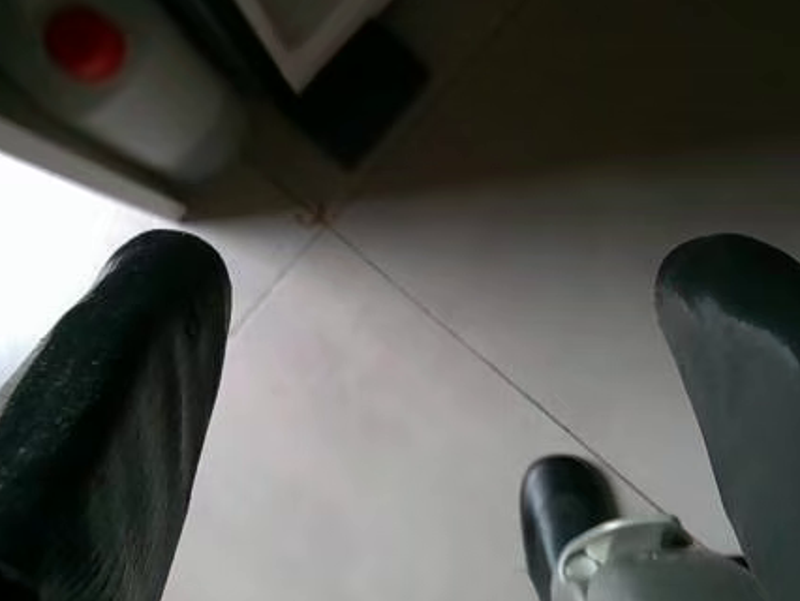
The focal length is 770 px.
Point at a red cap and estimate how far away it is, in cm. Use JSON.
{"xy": [92, 59], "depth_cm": 46.7}
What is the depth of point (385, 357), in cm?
65.6
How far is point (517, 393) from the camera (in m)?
0.640
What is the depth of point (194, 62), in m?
0.544
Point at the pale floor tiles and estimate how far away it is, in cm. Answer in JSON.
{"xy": [393, 357], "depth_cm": 65.5}
